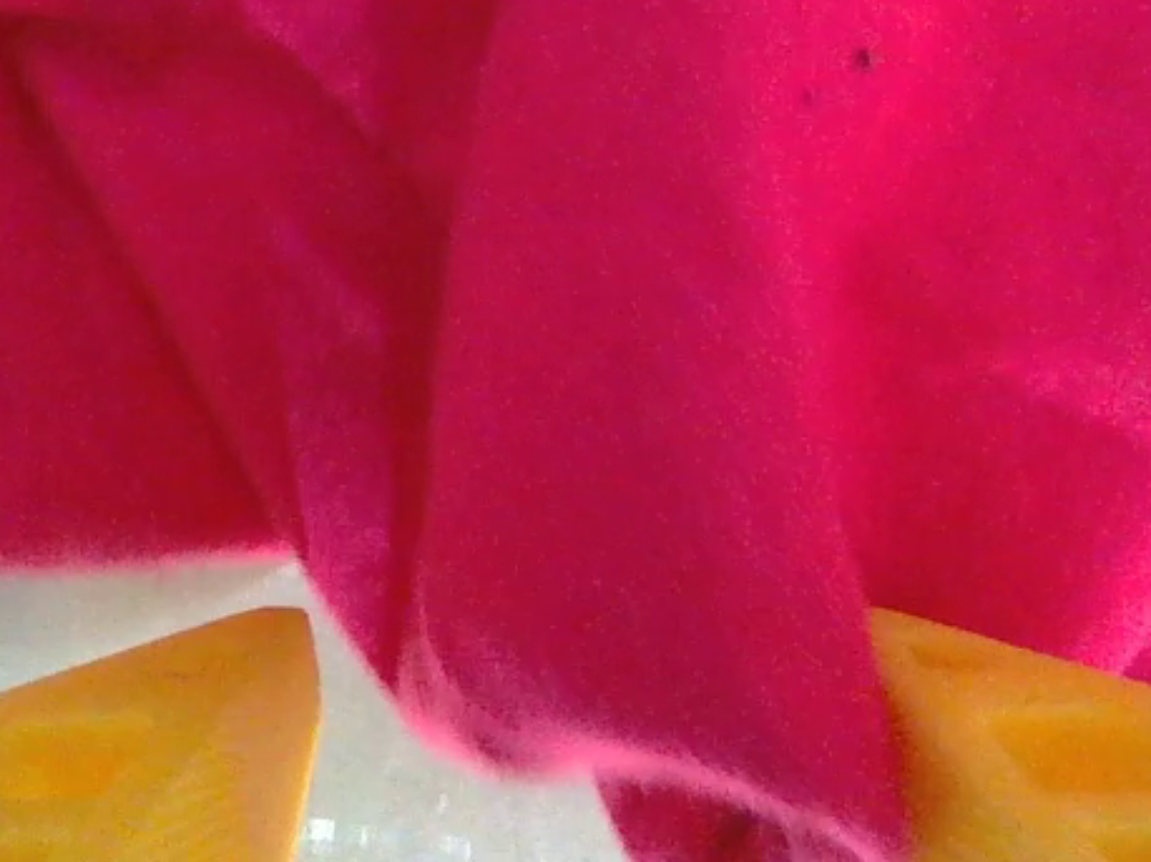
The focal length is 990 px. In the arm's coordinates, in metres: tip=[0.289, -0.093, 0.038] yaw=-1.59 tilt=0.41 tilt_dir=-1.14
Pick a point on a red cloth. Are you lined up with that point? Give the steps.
Red cloth: at (652, 172)
Going straight down, the gripper lands at: (564, 660)
Gap right in the image ≈ 0.006 m
Gap up in the image ≈ 0.046 m
Image right, in the arm's axes = (cos(yaw), sin(yaw)) = (cos(-1.59), sin(-1.59)) = (-0.019, -1.000)
Image up, in the arm's axes = (-sin(yaw), cos(yaw)) = (1.000, -0.019)
Move = gap right * image right + gap up * image up = 0.006 * (-0.019, -1.000) + 0.046 * (1.000, -0.019) = (0.046, -0.007) m
Target = tip + move = (0.289, -0.093) + (0.046, -0.007) = (0.335, -0.100) m
Length of the move = sqrt(0.046^2 + (-0.007)^2) = 0.047 m
Lined up (within 0.02 m)? 0.047 >= 0.02, so no
